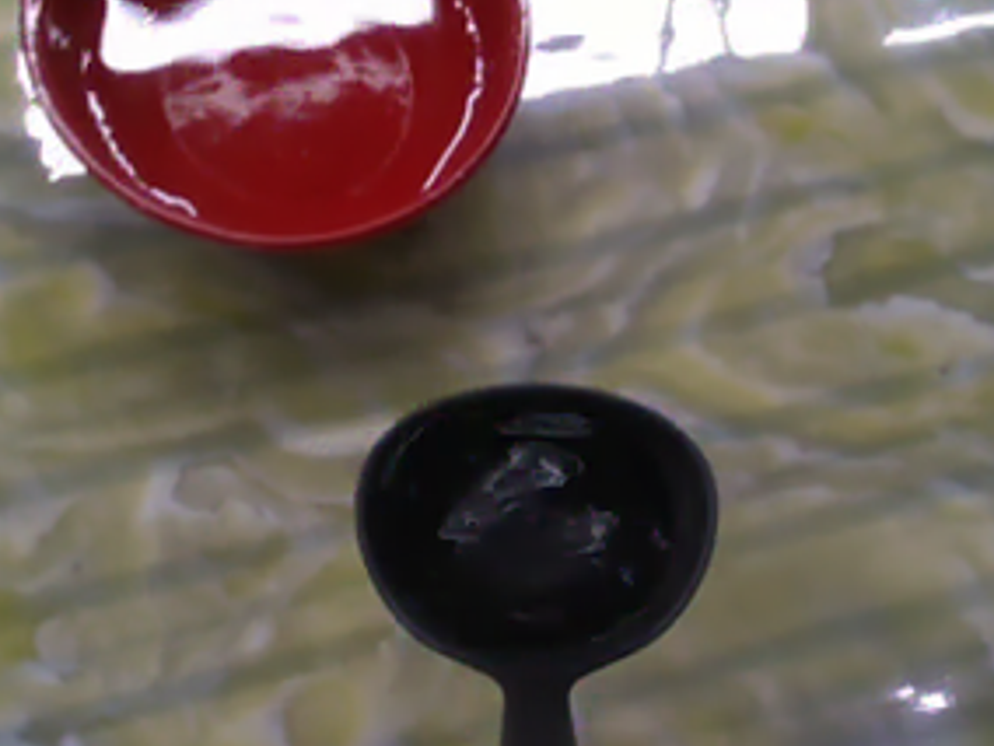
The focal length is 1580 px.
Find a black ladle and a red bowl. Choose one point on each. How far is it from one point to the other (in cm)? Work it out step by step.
Black ladle: pixel (537, 502), depth: about 29.5 cm
Red bowl: pixel (278, 106), depth: about 55.3 cm
Difference across the image: about 18.1 cm
Depth difference = 55.3 - 29.5 = 25.8 cm
Total distance = sqrt(difference across the image^2 + depth difference^2) = sqrt(18.1^2 + 25.8^2) = 31.5 cm
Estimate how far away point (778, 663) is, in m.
0.539
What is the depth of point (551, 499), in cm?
29.5
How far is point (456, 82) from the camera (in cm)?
55.1
